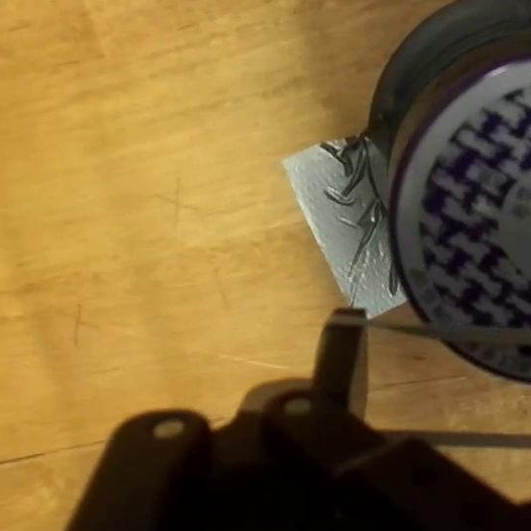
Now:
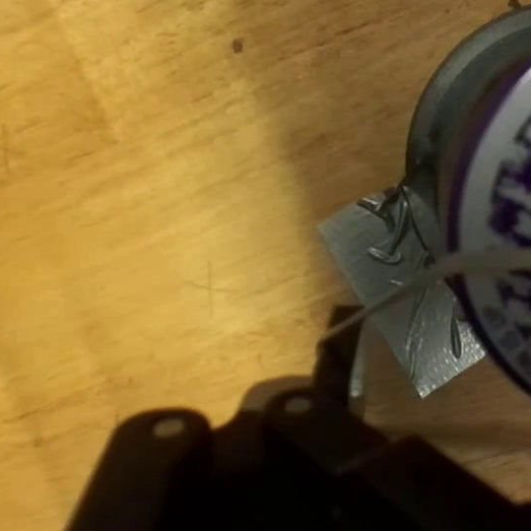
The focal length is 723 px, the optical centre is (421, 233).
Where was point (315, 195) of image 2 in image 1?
[283, 132]
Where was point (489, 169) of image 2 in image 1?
[426, 161]
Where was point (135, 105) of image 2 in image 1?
[123, 24]
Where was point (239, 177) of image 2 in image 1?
[215, 106]
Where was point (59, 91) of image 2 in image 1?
out of view
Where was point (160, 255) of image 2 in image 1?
[133, 167]
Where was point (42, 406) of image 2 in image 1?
[10, 288]
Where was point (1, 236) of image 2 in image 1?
out of view
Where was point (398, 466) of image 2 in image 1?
on the gripper
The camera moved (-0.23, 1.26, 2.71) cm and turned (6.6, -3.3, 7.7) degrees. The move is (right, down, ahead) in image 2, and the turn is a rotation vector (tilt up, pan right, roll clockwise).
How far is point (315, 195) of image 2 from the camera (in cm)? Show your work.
In image 1: (283, 132)
Lens distortion: small
Corrected for the turn = (283, 132) rotated by (-6.6, 3.3, -7.7) degrees = (320, 232)
Disparity in y = 232 − 195 = 37 px
Pixels from centre = 232 − 233 = -1 px
Depth = (focal length × move down − pixels from centre × move ahead) / disparity = (723 × 1.26 − (-1) × 2.71) / 37 = (910.98 − (-2.71)) / 37 = 913.69 / 37 = 24.7 cm
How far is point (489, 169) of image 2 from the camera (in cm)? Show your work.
In image 1: (426, 161)
Lens distortion: small
Corrected for the turn = (426, 161) rotated by (-6.6, 3.3, -7.7) degrees = (463, 241)
Disparity in y = 241 − 169 = 72 px
Pixels from centre = 241 − 233 = 8 px
Depth = (focal length × move down − pixels from centre × move ahead) / disparity = (723 × 1.26 − 8 × 2.71) / 72 = (910.98 − 21.68) / 72 = 889.3 / 72 = 12.4 cm
